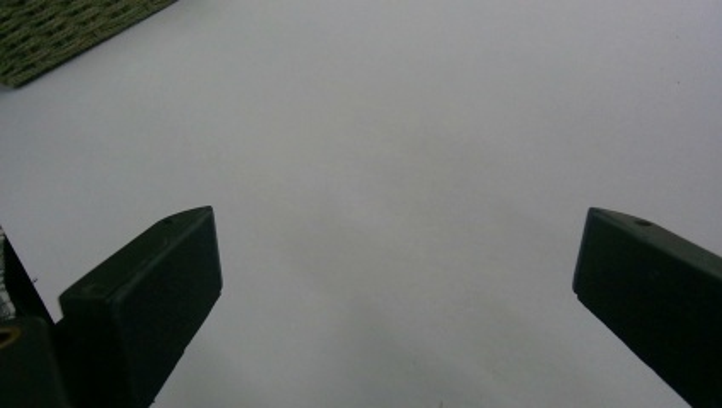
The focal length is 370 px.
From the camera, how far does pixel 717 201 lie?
197mm

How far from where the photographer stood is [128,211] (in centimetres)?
23.9

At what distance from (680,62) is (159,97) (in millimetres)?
386

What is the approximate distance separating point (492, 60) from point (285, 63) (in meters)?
0.163

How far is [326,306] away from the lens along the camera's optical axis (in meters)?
0.191

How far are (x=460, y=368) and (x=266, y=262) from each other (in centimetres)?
11.5

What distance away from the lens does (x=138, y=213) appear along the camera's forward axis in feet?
0.779

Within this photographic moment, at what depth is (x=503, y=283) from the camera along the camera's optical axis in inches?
7.36

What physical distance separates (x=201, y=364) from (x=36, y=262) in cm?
13.5

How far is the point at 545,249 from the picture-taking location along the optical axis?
19.4cm

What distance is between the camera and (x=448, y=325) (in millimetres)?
179

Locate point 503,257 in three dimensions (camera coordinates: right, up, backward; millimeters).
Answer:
(75, -28, -194)

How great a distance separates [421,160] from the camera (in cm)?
23.4

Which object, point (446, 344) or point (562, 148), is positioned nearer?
point (446, 344)

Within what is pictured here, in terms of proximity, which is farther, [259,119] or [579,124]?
[259,119]

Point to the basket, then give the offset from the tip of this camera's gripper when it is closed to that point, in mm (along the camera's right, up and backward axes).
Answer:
(60,33), offset (-274, 157, -212)

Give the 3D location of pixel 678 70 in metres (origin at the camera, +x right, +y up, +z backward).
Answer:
(0.216, 0.091, -0.250)

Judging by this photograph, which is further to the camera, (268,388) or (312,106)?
(312,106)
